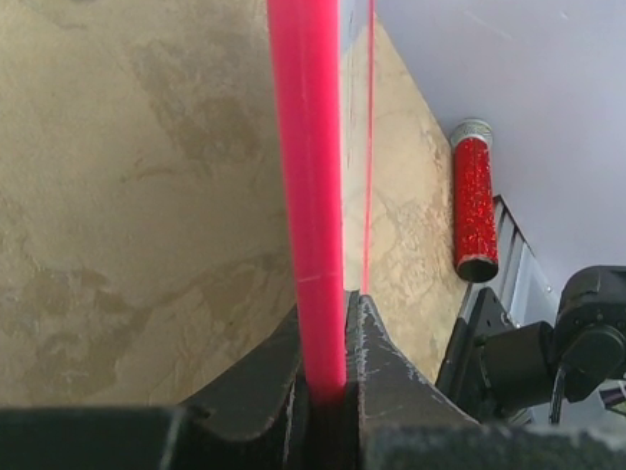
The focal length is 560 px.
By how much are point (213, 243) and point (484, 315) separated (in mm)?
302

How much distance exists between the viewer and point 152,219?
272mm

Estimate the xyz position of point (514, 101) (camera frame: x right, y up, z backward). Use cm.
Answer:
(23.7, 15.7, -63.2)

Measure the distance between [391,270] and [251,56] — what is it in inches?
7.34

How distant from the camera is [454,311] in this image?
0.487m

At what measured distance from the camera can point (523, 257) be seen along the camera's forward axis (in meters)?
0.682

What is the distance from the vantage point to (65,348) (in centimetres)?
21.9

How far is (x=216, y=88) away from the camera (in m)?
0.345

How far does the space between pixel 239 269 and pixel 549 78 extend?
473 mm

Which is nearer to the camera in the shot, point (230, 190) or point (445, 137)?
point (230, 190)

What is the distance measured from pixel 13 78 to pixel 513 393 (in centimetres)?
38.6

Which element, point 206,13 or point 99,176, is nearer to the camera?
point 99,176

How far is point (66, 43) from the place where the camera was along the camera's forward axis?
271 millimetres

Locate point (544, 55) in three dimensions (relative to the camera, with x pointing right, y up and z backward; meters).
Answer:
(0.259, 0.201, -0.595)

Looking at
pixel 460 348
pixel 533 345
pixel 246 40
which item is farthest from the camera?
pixel 460 348

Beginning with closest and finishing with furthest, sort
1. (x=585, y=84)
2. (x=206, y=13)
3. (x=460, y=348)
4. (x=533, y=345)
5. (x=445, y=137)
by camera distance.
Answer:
(x=206, y=13), (x=533, y=345), (x=460, y=348), (x=585, y=84), (x=445, y=137)

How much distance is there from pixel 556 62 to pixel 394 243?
1.054 ft

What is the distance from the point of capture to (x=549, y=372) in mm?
409

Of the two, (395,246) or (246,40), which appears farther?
(395,246)

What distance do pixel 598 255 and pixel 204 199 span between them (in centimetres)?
57.7

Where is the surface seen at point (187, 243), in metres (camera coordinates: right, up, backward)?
(-0.061, -0.004, -0.283)

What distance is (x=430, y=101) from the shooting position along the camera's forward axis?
2.180ft

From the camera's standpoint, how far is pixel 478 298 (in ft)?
1.718
